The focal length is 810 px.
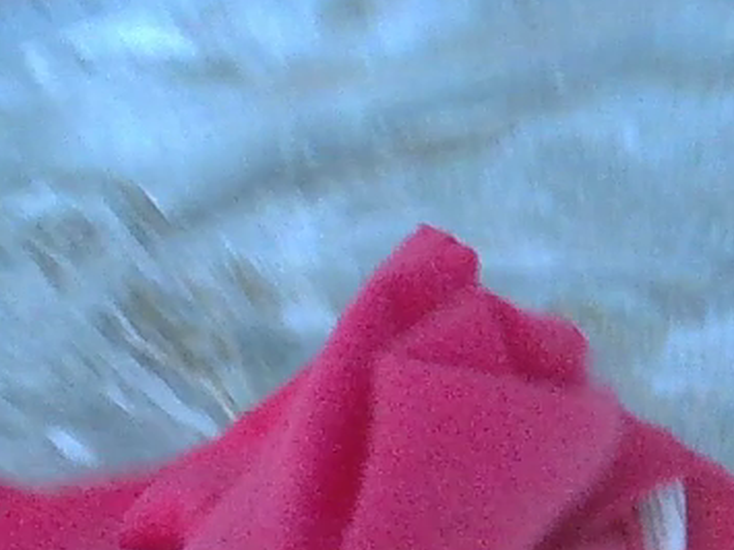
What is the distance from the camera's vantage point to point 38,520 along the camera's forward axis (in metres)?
0.401

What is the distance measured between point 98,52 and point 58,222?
0.350ft

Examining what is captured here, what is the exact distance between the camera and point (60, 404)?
0.435 m

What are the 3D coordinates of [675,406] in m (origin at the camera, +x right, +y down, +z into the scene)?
(0.124, 0.054, 0.338)

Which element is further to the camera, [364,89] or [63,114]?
[63,114]

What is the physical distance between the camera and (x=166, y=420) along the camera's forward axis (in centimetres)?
41.1

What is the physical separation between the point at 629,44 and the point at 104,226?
0.933 ft

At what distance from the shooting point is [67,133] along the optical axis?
18.92 inches

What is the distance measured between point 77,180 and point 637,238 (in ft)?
1.010

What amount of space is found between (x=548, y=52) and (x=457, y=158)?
0.062m

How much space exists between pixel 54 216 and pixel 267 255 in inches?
5.77

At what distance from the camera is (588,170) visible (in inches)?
14.70

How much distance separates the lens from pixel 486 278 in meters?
0.376

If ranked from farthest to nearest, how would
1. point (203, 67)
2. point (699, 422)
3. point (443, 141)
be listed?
point (203, 67), point (443, 141), point (699, 422)

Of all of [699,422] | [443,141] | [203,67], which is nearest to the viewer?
[699,422]

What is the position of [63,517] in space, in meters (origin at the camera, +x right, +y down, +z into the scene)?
(-0.159, 0.127, 0.398)

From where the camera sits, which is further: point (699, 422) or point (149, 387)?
point (149, 387)

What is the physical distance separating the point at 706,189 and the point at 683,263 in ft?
0.107

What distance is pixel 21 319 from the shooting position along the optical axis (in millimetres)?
459

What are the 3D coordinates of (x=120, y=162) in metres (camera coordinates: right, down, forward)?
(-0.142, -0.065, 0.461)

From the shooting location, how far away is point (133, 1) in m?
0.488

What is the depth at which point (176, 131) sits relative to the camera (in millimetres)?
454

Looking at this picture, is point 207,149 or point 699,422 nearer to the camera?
point 699,422
